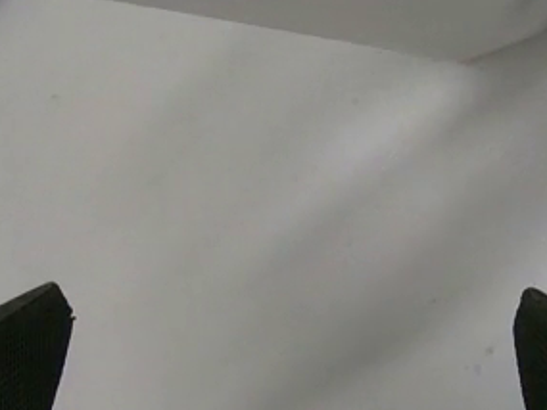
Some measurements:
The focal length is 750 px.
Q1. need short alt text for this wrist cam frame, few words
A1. Pale surface between dark gripper fingertips

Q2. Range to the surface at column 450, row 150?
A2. Its depth is about 52.0 cm.

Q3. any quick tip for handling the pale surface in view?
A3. Touch gently, avoid scuffing it

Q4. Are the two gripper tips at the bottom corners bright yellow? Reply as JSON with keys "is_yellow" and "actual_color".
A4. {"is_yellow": false, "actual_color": "black"}

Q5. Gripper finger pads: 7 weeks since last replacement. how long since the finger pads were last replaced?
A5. The finger pads were last replaced 7 weeks ago.

